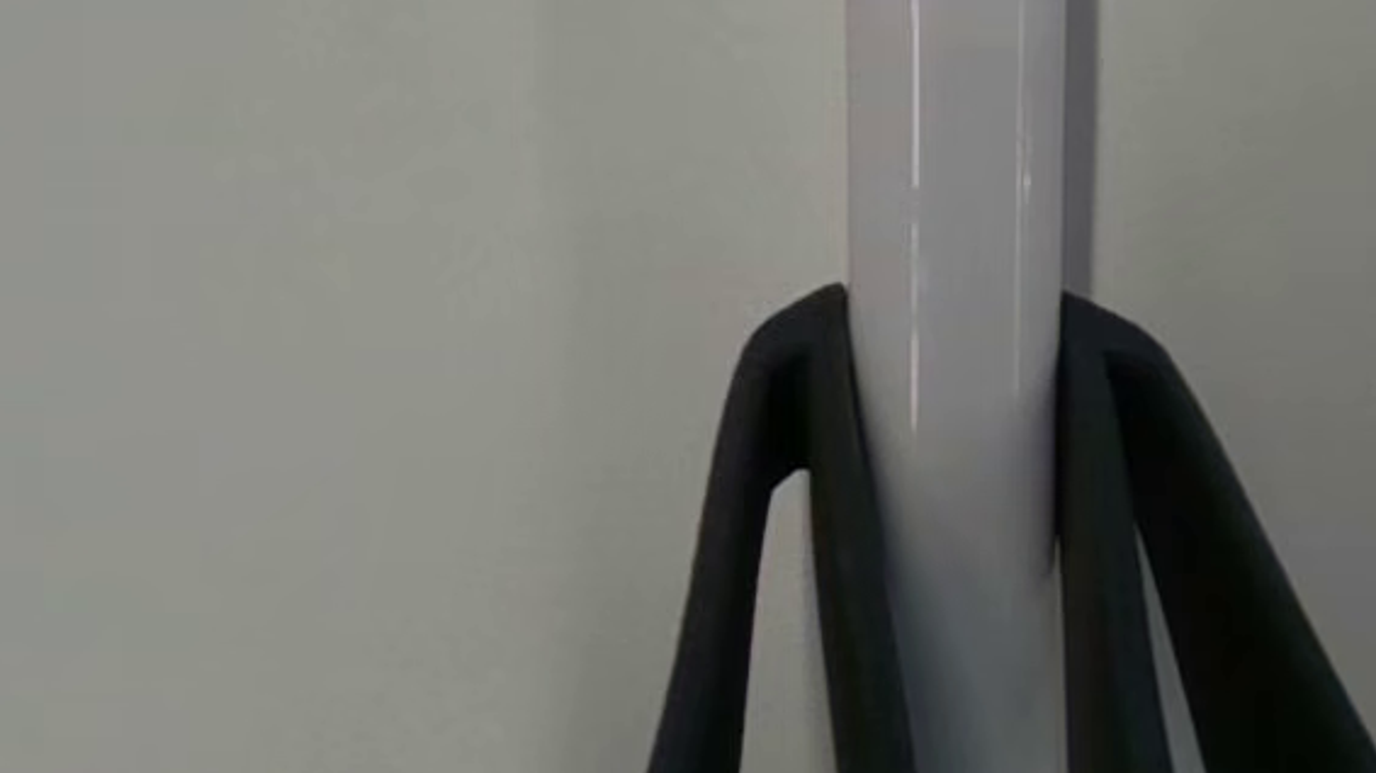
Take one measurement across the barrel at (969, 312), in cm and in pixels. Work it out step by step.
Actual size: about 1.6 cm
Endpoints: (852, 312), (1058, 312)
Apparent size = 1058 - 852 = 206 px
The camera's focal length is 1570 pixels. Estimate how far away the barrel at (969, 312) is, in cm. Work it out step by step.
Depth = focal length * actual size / apparent size = 1570 * 1.6 / 206 = 12.2 cm
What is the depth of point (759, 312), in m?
0.142
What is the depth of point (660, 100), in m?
0.144
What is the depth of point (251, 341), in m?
0.151
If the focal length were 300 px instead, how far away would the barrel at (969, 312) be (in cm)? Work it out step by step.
Depth = focal length * actual size / apparent size = 300 * 1.6 / 206 = 2.3 cm
